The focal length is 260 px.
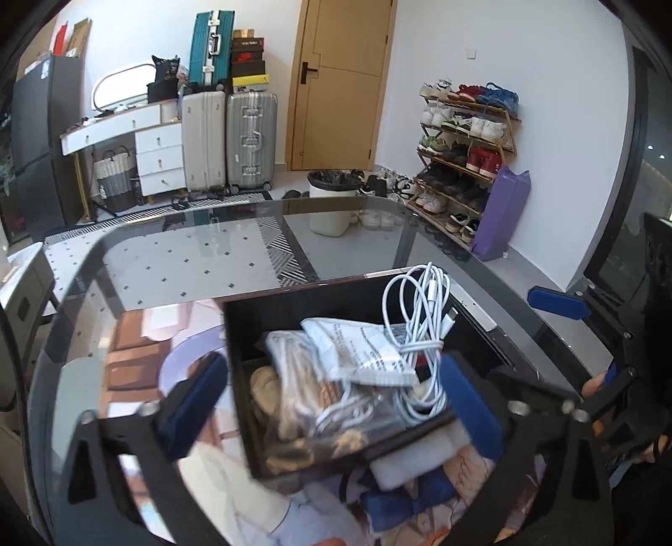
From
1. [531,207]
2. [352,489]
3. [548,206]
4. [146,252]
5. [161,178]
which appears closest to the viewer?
[352,489]

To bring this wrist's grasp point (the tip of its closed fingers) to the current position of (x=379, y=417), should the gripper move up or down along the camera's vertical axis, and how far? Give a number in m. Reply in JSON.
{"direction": "down", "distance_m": 0.047}

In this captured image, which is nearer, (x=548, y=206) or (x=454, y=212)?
(x=548, y=206)

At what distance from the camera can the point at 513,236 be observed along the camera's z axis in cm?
133.8

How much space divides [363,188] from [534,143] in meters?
1.218

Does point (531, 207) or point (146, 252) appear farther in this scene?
point (531, 207)

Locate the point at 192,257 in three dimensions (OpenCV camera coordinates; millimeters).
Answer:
(-209, -32, 339)

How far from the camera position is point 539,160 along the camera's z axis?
3.335 ft

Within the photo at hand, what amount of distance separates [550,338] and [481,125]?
52.52 inches

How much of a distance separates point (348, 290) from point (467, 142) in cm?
170.6

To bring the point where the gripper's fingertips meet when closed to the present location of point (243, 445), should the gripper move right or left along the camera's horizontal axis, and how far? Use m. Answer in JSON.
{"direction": "left", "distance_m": 0.041}

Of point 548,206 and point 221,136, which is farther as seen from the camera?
point 221,136

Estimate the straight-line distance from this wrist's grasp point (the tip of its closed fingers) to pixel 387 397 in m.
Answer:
0.054

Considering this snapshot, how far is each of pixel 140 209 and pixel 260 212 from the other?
1.608 m

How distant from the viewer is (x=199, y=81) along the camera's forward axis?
111.9 cm

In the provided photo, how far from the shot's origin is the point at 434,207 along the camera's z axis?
67.21 inches

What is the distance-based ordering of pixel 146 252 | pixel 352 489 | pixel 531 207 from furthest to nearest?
1. pixel 531 207
2. pixel 146 252
3. pixel 352 489

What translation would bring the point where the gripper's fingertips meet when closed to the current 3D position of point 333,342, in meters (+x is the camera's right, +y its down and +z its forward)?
(-0.001, 0.007, 0.036)

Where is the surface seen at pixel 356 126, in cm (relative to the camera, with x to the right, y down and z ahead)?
(21.4, -149.1, 220.4)

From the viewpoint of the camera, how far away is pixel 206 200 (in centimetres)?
154.8

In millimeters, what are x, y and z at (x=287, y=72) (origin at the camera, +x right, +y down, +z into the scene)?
(-401, -1737, 1627)

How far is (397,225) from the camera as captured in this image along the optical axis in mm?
515

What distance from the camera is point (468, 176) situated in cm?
146.0

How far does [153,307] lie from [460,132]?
1.657 m

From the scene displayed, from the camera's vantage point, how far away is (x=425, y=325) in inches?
6.89

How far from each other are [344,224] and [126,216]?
1714mm

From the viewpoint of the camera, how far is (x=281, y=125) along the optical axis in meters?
1.937
